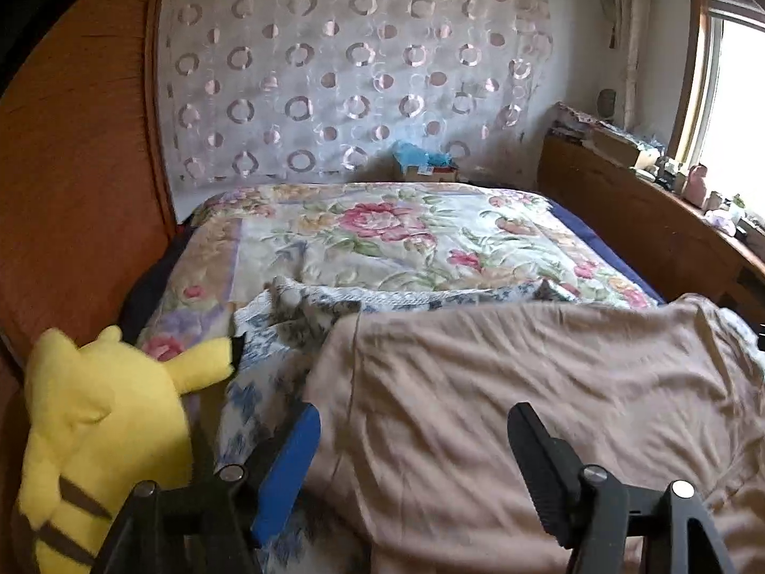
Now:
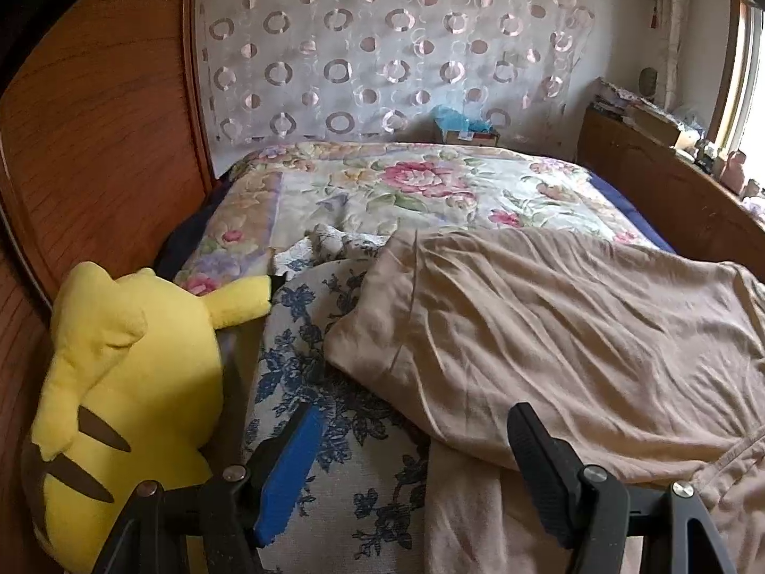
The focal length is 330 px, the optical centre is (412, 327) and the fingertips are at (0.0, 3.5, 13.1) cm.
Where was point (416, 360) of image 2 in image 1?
[356, 470]
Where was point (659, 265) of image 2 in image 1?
[613, 321]
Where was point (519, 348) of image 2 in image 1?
[452, 448]
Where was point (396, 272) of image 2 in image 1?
[336, 374]
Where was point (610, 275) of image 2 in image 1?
[558, 344]
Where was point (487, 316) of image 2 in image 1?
[424, 418]
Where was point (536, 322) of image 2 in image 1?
[472, 414]
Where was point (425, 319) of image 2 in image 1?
[363, 427]
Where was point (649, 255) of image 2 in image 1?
[603, 313]
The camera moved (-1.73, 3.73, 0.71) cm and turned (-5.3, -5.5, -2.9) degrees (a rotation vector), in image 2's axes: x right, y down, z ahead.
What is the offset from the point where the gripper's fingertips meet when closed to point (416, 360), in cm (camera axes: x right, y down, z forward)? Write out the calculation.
In image 1: (356, 470)
Lens distortion: too large to triangulate
Depth by eye ≈ 14.4 cm
Right of the camera = (x - centre x) · depth / focal length = (416 - 412) · 14.4 / 330 = 0.2 cm
Down from the camera = (y - centre y) · depth / focal length = (360 - 327) · 14.4 / 330 = 1.4 cm
Offset = (right, down, depth) - fingertips = (0.2, 1.4, 14.4) - (0.0, 3.5, 13.1) = (0.2, -2.1, 1.3) cm
Would the fingertips close on that exact spot? no
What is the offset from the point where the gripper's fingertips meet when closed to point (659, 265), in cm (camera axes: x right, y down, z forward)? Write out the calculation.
In image 1: (613, 321)
Lens distortion: too large to triangulate
Depth by eye ≈ 22.1 cm
Right of the camera ≈ 21.2 cm
Down from the camera ≈ -5.3 cm
Offset = (right, down, depth) - fingertips = (21.2, -5.3, 22.1) - (0.0, 3.5, 13.1) = (21.2, -8.8, 9.0) cm
Would the fingertips close on that exact spot? no
